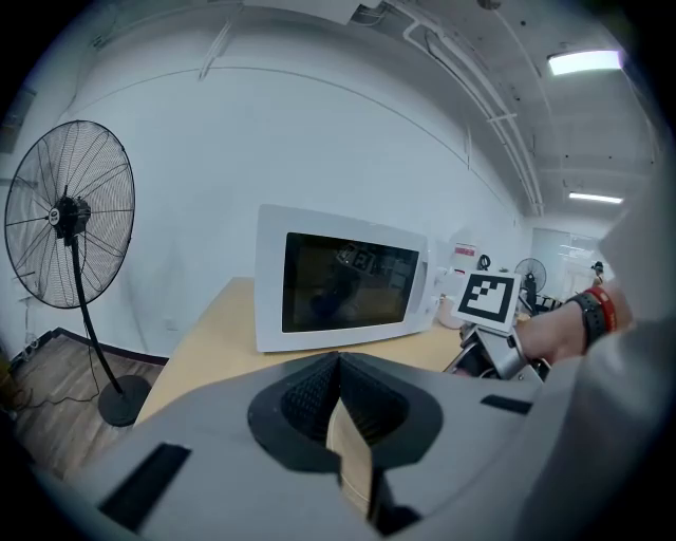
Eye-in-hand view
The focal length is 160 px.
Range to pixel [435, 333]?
Seen from the camera, pixel [435, 333] lies at a depth of 0.417 metres.

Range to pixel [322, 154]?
Seen from the camera, pixel [322, 154] lies at a depth of 0.895 metres.

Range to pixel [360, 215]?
Seen from the camera, pixel [360, 215] lies at a depth of 1.054 metres.

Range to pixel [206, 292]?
Seen from the camera, pixel [206, 292] lies at a depth of 0.778 metres.

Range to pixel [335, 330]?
Seen from the camera, pixel [335, 330] lies at a depth of 0.291 metres.

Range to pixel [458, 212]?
Seen from the camera, pixel [458, 212] lies at a depth of 1.461 metres.

